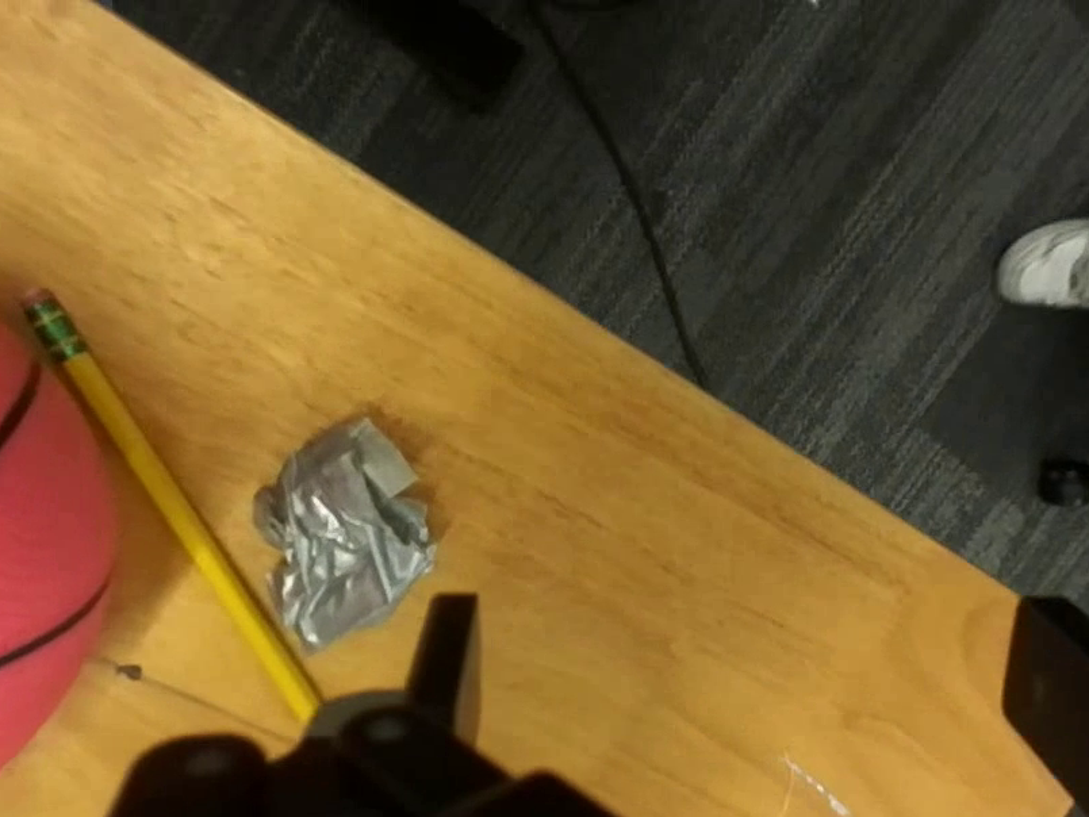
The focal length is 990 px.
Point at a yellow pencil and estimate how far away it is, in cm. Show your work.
Location: (177, 506)
Edge pixels: (31, 296), (316, 713)
Size in pixels = sqrt((316 - 31)^2 + (713 - 296)^2) = 505 px
True size ≈ 12.8 cm
Distance from the camera = focal length * true size / size in pixels = 990 * 12.8 / 505 = 25.1 cm
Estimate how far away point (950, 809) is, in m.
0.333
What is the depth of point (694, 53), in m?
1.115
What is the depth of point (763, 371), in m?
1.226
